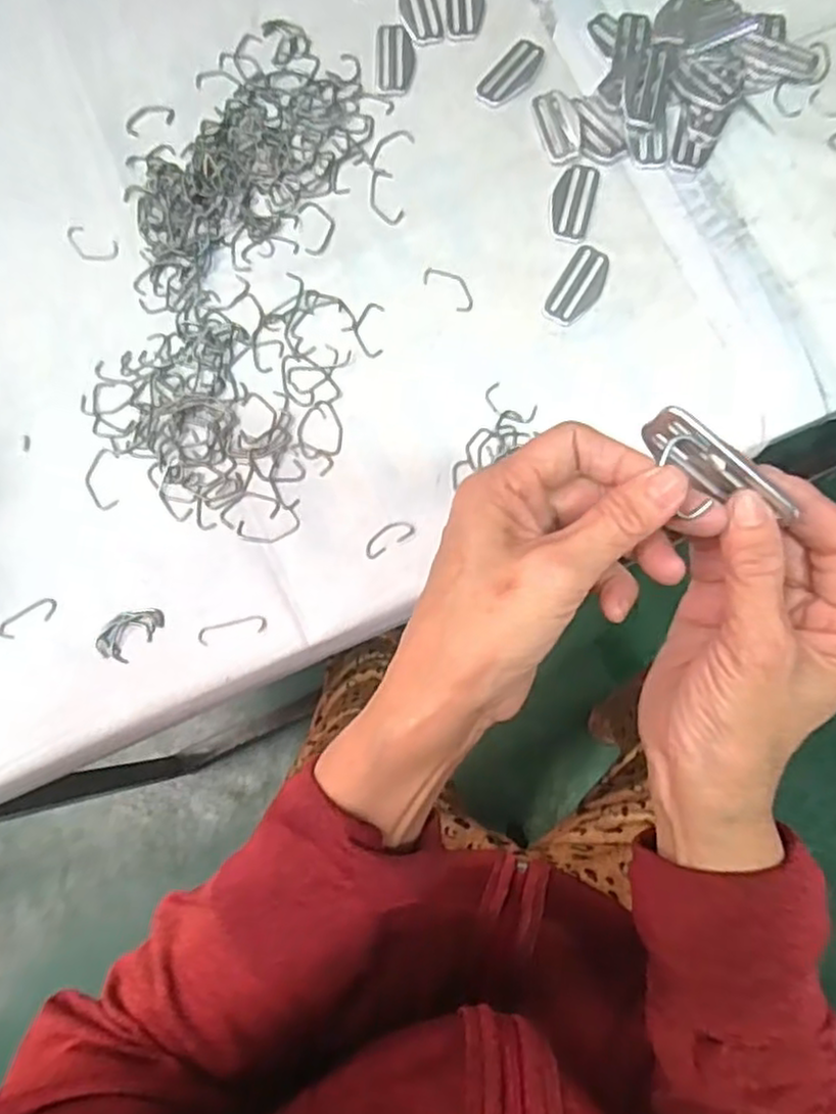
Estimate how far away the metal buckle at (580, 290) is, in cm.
49.2
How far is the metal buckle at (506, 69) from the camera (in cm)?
52.6
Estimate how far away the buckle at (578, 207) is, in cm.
50.4
